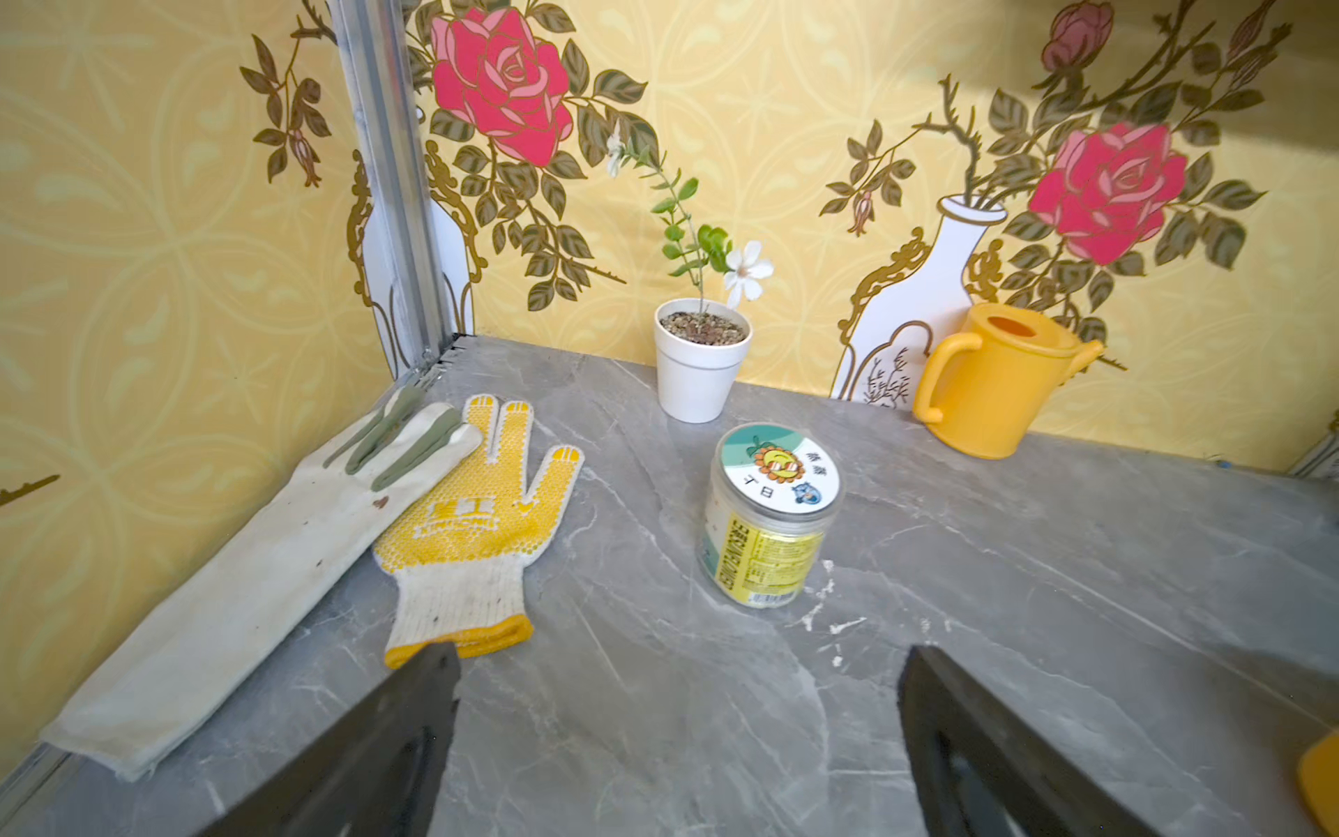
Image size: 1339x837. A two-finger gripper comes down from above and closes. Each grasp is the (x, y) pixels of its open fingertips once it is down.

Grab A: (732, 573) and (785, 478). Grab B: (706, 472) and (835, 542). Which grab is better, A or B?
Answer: B

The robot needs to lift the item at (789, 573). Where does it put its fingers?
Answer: [[703, 477], [838, 531]]

